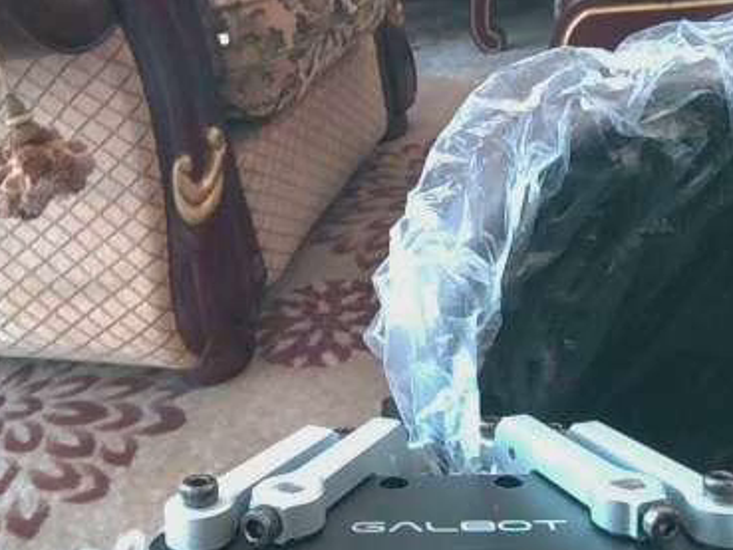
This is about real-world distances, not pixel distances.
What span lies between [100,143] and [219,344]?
286 millimetres

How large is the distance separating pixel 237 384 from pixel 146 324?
156mm

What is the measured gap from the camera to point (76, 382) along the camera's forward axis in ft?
3.564

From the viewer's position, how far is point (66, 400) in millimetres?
1054

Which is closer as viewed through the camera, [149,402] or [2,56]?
[2,56]

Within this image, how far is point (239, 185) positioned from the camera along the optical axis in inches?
40.25

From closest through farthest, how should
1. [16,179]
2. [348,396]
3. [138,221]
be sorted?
[16,179], [138,221], [348,396]

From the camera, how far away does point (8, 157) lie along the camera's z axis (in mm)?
676

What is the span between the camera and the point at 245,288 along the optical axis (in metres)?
1.029

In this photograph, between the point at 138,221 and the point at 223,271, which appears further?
the point at 223,271

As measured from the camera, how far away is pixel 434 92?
1912 mm

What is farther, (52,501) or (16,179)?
(52,501)

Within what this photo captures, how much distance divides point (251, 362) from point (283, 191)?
0.258 m

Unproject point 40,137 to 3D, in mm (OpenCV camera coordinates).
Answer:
(-283, -120, 683)

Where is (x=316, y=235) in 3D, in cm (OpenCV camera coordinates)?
(-8.4, -7.0, 135.0)

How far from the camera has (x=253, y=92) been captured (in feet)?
3.307

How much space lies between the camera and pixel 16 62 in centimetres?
83.5

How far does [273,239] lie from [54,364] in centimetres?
35.8

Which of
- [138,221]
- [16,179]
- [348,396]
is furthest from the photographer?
[348,396]

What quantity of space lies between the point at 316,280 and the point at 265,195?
0.183 metres

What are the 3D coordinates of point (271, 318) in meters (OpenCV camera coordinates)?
(-0.137, 0.062, 1.150)

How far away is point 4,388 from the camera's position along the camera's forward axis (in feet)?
3.610

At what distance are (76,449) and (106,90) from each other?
1.420 feet
